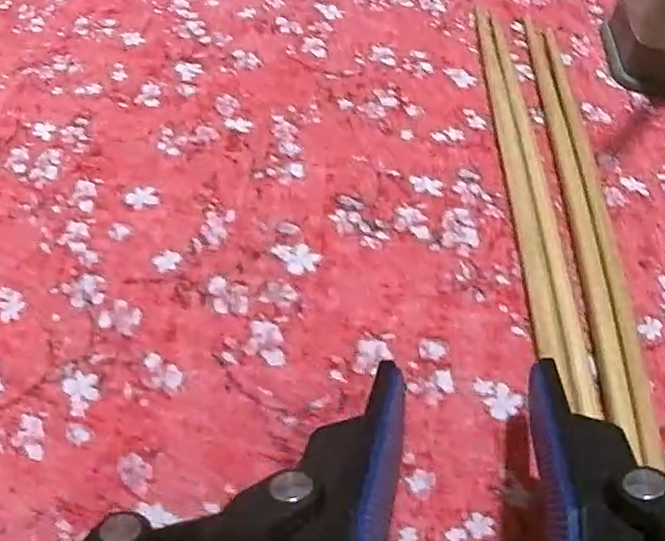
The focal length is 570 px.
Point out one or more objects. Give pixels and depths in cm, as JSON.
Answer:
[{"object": "red floral tablecloth", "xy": [98, 208], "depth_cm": 17.6}]

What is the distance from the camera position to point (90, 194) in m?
0.178

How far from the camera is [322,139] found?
19.4cm

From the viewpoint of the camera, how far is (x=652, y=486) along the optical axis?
0.230 ft

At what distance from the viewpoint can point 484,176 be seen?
0.609 feet

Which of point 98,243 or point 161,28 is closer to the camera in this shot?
point 98,243

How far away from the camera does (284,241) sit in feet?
0.556

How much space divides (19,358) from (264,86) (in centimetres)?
13.0

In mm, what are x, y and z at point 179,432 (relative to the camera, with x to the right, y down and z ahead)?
(-40, 40, 138)

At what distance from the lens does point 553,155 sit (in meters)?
0.192

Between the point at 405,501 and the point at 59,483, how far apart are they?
0.089 metres

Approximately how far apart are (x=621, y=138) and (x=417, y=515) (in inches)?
6.42

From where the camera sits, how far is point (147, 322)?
0.508 feet

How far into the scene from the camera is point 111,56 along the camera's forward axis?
0.723 feet

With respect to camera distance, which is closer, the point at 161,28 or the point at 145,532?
the point at 145,532

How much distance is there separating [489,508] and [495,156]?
0.119m

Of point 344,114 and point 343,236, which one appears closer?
point 343,236

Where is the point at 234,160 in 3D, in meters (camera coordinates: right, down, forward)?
(-0.034, -0.036, 0.188)
